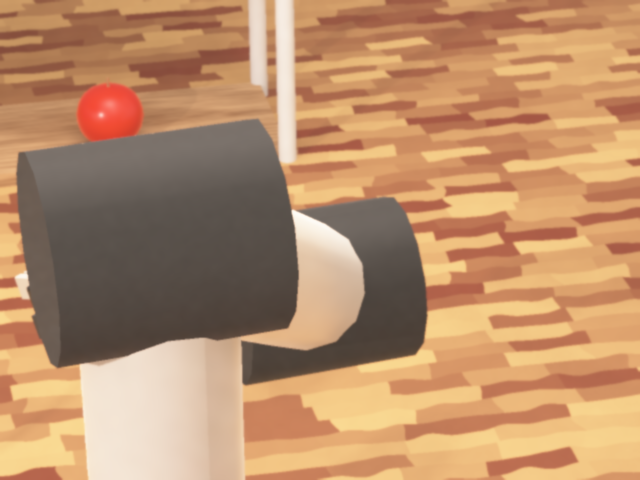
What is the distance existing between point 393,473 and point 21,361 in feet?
1.182

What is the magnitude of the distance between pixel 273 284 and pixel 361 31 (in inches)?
62.42

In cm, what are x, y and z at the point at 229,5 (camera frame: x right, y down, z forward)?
(-11.1, -28.7, 244.9)

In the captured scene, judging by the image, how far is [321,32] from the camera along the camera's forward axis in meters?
2.371

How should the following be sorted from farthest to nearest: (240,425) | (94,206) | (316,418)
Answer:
(316,418), (240,425), (94,206)

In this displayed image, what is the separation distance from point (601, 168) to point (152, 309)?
51.29 inches

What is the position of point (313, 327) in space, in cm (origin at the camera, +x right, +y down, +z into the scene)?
(-0.3, 4.4, 101.1)

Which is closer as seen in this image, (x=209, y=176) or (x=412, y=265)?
(x=209, y=176)

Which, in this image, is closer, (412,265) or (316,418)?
(412,265)

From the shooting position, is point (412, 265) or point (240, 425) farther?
point (412, 265)

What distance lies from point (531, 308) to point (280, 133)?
15.03 inches

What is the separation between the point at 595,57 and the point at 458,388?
72.3 centimetres

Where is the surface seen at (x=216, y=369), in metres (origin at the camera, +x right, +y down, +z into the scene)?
(-0.044, 0.054, 0.842)

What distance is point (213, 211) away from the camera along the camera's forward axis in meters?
0.799

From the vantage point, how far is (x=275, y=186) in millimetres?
807

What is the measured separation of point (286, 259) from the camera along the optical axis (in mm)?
808

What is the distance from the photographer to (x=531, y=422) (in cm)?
164.3

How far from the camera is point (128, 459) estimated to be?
0.853 metres

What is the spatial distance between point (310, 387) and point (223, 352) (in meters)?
0.855

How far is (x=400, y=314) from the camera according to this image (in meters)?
1.080

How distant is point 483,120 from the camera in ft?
7.062

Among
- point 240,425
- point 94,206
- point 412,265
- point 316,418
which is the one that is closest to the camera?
point 94,206

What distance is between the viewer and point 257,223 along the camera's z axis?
0.802 m
